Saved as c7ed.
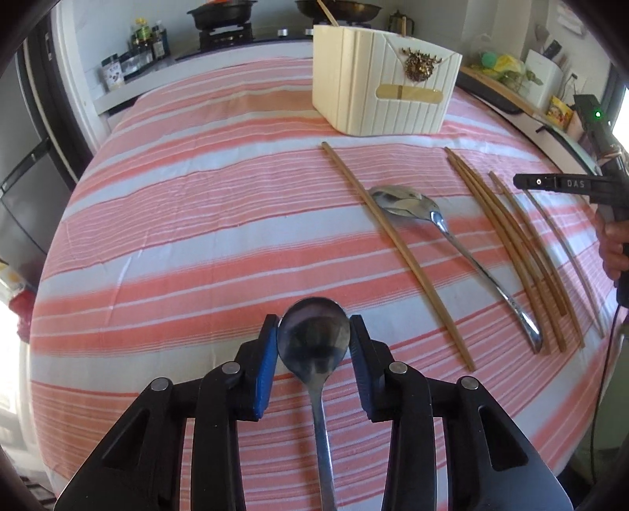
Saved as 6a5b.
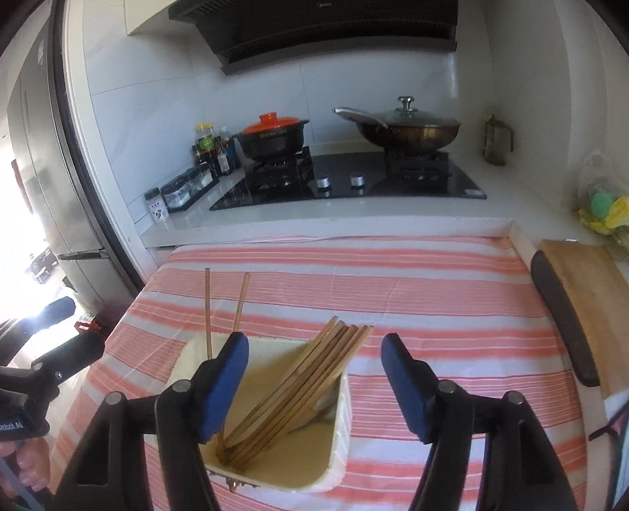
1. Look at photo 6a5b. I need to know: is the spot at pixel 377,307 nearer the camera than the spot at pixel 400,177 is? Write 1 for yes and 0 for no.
1
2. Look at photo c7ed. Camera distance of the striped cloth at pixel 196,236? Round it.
16 cm
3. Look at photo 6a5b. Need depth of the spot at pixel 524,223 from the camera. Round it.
41 cm
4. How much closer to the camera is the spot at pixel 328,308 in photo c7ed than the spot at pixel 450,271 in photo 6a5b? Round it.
30 cm
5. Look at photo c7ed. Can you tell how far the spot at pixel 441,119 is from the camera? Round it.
25 cm
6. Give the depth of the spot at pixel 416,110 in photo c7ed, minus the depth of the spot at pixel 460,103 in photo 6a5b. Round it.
-51 cm
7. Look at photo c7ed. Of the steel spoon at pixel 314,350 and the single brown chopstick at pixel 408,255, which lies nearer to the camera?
the steel spoon
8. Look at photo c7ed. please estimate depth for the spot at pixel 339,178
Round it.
20 cm
